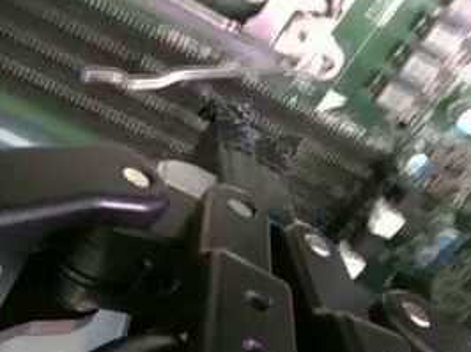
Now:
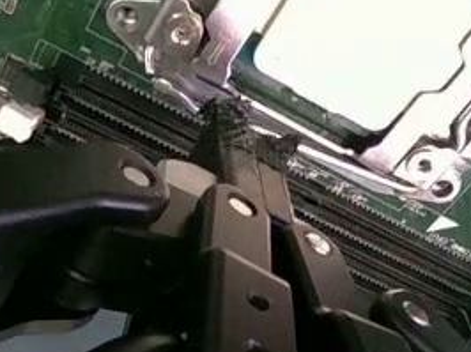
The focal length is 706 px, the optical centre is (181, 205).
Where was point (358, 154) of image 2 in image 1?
[241, 25]
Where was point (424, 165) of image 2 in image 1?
[302, 36]
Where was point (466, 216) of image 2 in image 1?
[351, 93]
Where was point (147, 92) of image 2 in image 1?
out of view
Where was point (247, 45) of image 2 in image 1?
out of view
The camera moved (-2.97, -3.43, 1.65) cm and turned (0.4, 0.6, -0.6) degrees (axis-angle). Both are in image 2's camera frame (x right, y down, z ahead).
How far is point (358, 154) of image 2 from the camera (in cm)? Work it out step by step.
In image 1: (241, 25)
Lens distortion: small
With the camera's turn undone = (241, 25) rotated by (-0.4, -0.6, 0.6) degrees = (235, 31)
Shift in x = 235 - 358 = -123 px
Pixels from centre = 235 - 181 = 54 px
Depth = (focal length * move right - pixels from centre * move ahead) / shift = (706 * (-2.97) - 54 * 1.65) / (-123) = (-2096.82 - 89.1) / (-123) = -2185.92 / (-123) = 17.8 cm
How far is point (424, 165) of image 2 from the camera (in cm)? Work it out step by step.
In image 1: (302, 36)
Lens distortion: small
With the camera's turn undone = (302, 36) rotated by (-0.4, -0.6, 0.6) degrees = (296, 43)
Shift in x = 296 - 424 = -128 px
Pixels from centre = 296 - 181 = 115 px
Depth = (focal length * move right - pixels from centre * move ahead) / shift = (706 * (-2.97) - 115 * 1.65) / (-128) = (-2096.82 - 189.75) / (-128) = -2286.57 / (-128) = 17.9 cm
